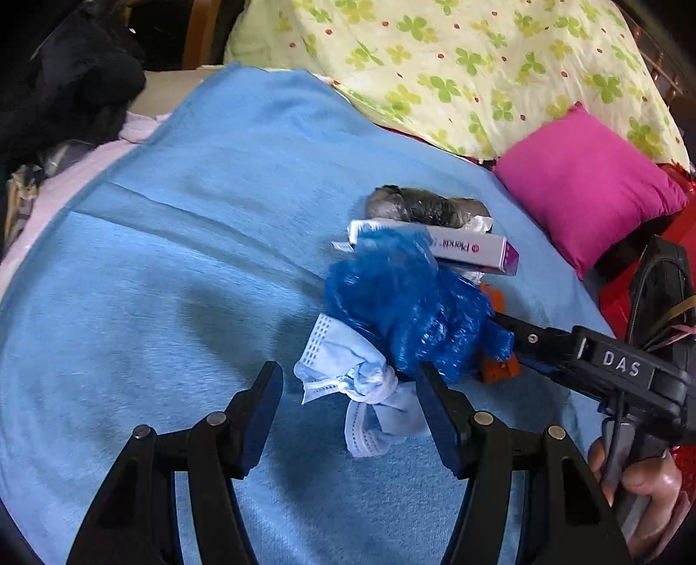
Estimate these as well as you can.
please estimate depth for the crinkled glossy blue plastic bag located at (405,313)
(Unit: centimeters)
11.8 cm
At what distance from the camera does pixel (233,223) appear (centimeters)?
18.9 cm
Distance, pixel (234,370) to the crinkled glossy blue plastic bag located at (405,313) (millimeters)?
89 mm
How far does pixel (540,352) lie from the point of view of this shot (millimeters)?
115 mm
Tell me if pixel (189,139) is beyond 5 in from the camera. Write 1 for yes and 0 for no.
1
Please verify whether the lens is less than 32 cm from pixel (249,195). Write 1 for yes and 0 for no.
1
